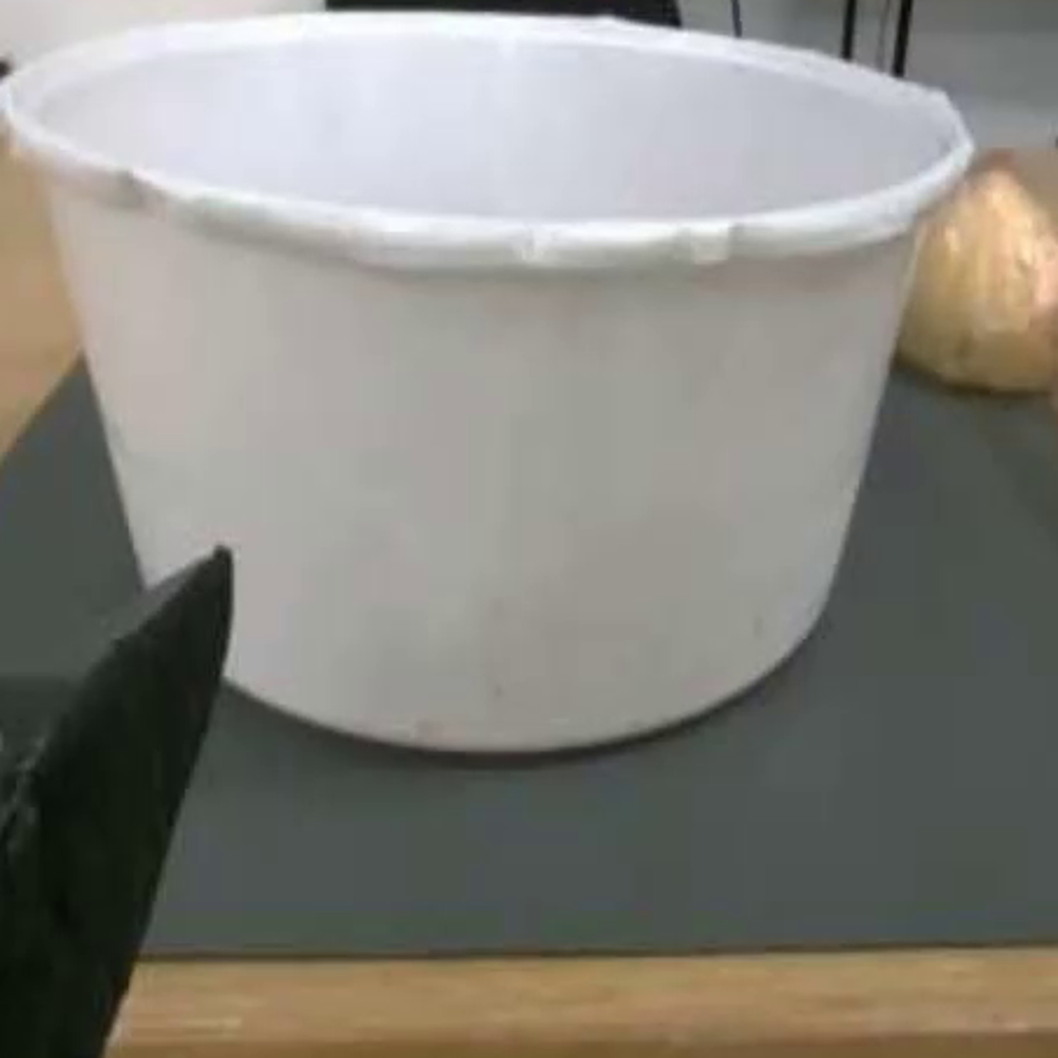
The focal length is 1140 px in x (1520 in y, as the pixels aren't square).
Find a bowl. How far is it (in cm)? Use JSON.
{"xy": [485, 387], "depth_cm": 20.0}
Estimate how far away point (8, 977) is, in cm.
8.5
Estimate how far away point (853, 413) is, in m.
0.250
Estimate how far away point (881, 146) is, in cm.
29.9
